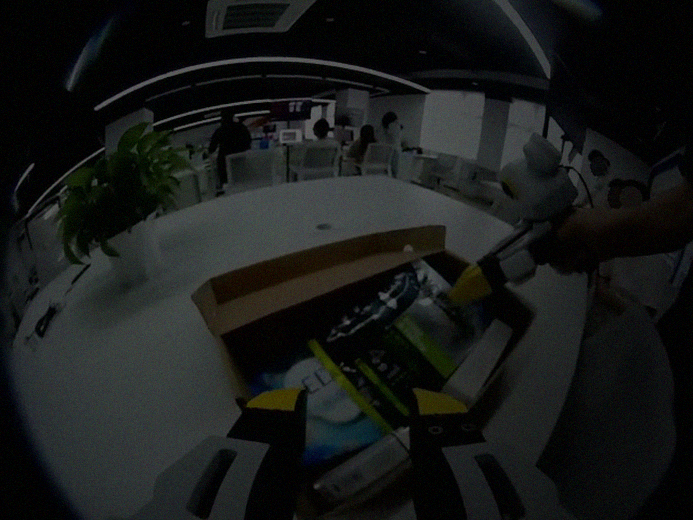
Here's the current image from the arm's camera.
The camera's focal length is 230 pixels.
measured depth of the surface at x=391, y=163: 2937 millimetres
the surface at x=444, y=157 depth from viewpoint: 3805 millimetres
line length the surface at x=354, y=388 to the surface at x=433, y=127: 5566 millimetres
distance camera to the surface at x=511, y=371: 242 millimetres
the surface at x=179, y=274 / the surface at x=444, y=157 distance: 4719 millimetres
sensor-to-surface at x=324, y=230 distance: 542 millimetres
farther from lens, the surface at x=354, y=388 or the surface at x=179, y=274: The surface at x=179, y=274
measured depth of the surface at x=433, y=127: 4064 millimetres
